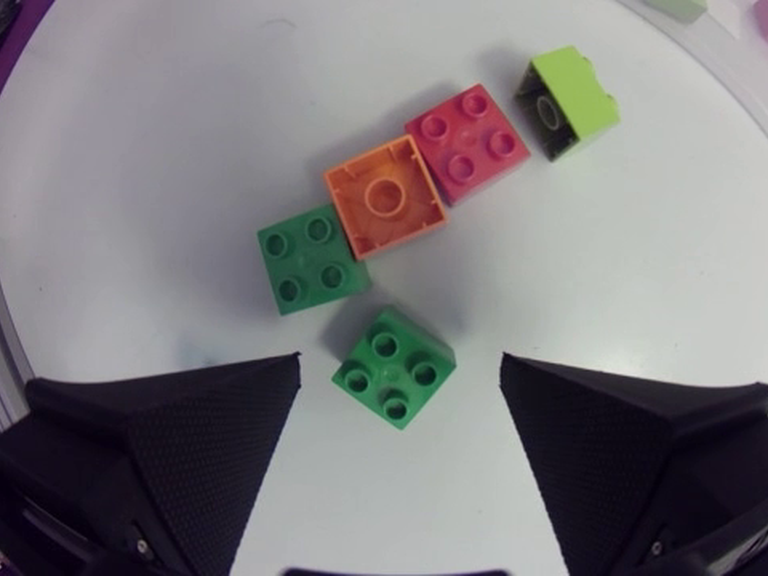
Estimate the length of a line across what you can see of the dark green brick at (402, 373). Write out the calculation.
Actual size ~ 3.1 cm
Edge pixels: (359, 341), (432, 395)
Size in pixels = sqrt((432 - 359)**2 + (395 - 341)**2) = 91 px
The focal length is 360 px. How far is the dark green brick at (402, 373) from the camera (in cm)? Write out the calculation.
Distance from the camera = focal length * actual size / size in pixels = 360 * 3.1 / 91 = 12.3 cm
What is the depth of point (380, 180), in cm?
11.4
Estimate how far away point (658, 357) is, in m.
0.129
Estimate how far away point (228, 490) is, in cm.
6.0
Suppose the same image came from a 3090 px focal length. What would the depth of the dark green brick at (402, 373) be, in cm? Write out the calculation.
Distance from the camera = focal length * actual size / size in pixels = 3090 * 3.1 / 91 = 105.3 cm
